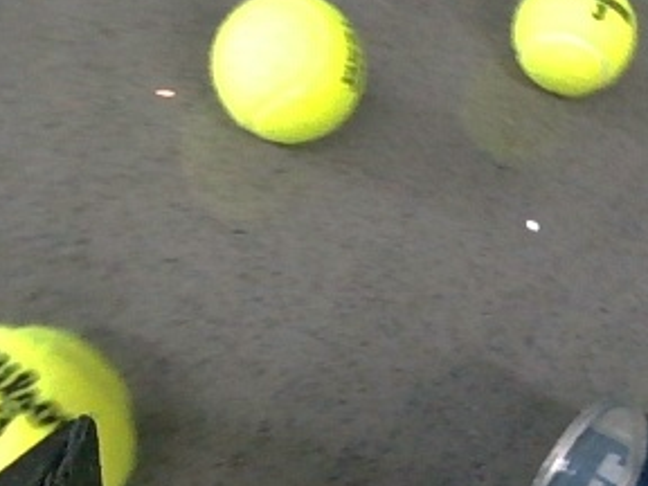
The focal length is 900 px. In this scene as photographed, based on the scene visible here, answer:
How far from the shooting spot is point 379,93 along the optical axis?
18.81 inches

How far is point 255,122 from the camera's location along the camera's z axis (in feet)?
1.328

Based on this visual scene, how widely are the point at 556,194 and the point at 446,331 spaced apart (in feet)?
0.420

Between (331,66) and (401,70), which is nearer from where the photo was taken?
(331,66)

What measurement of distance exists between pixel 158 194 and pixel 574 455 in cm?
20.1

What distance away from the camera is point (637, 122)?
1.822 feet

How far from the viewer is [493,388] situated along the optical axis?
0.395m

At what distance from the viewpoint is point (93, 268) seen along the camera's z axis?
358 millimetres

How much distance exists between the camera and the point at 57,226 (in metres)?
0.362

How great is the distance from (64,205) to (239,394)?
105 millimetres

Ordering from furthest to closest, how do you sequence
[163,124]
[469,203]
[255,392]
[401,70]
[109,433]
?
[401,70] → [469,203] → [163,124] → [255,392] → [109,433]

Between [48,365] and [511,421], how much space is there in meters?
0.209

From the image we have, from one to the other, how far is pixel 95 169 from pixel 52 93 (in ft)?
0.142

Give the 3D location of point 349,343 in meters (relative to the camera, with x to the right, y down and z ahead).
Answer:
(0.011, 0.043, 0.381)

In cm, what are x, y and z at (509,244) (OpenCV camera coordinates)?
(9.4, 0.1, 45.0)

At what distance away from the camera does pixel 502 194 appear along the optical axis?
470 millimetres

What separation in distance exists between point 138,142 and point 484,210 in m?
0.175

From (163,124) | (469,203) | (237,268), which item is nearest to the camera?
(237,268)

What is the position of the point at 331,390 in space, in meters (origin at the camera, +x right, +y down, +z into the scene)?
(0.003, 0.060, 0.365)

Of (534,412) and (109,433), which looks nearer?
(109,433)

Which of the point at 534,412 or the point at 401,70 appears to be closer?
the point at 534,412

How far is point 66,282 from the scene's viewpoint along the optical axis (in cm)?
35.0

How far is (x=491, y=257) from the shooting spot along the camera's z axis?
0.440 meters
